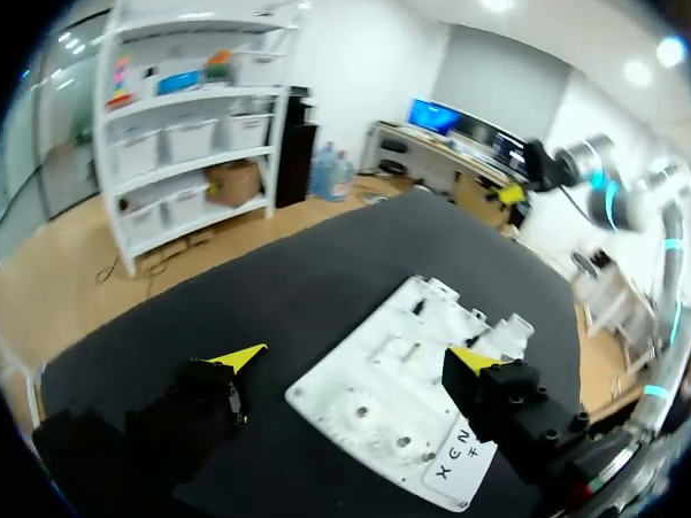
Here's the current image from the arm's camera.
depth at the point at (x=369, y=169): 281 cm.
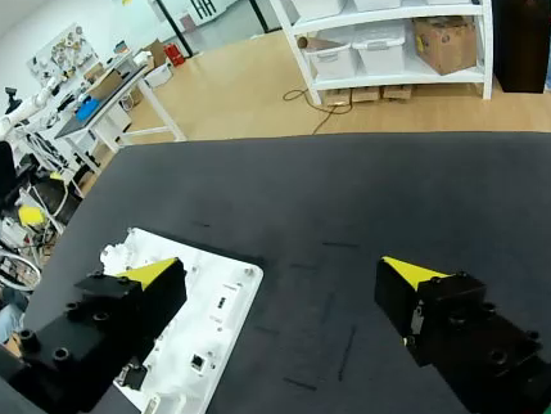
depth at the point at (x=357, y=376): 21 cm.
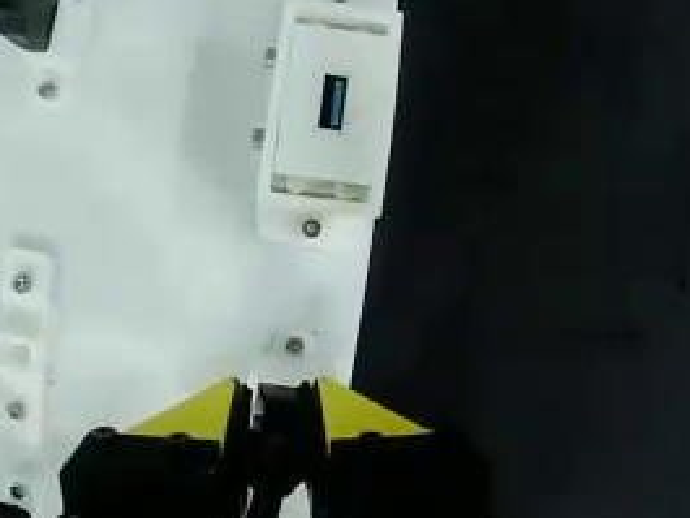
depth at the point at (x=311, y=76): 12 cm.
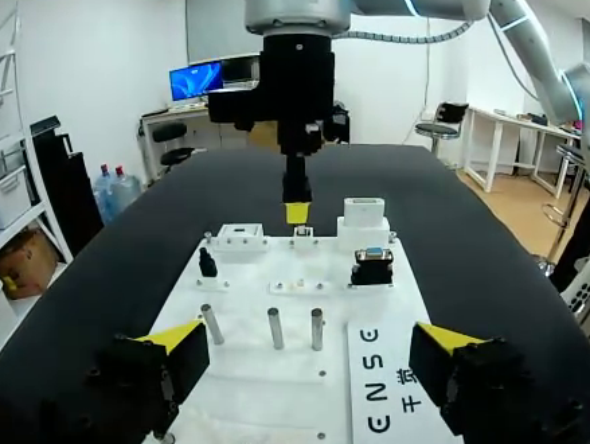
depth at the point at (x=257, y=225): 35 cm.
